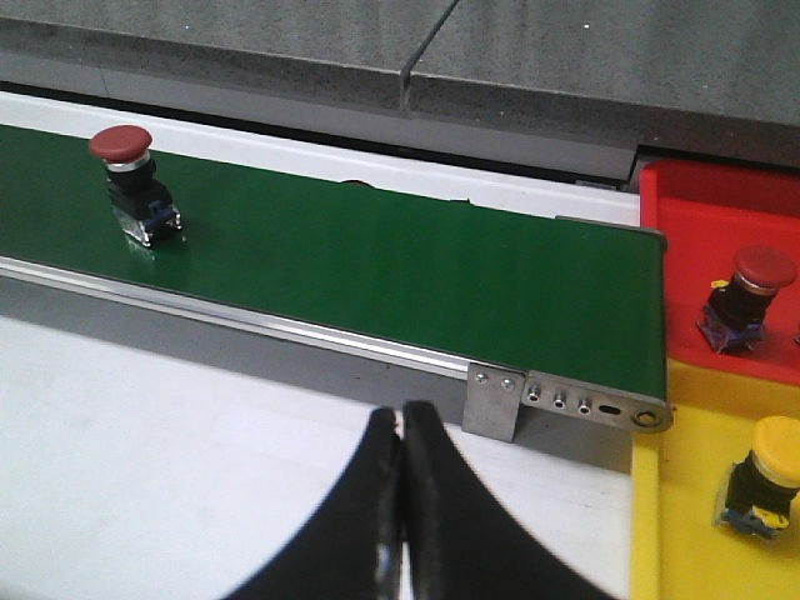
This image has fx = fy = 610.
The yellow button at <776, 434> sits twenty-seven centimetres from the gripper's fingertips.
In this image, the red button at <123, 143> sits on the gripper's left.
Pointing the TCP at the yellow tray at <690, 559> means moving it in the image down.
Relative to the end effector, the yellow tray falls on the right.
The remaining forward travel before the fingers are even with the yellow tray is seventeen centimetres.
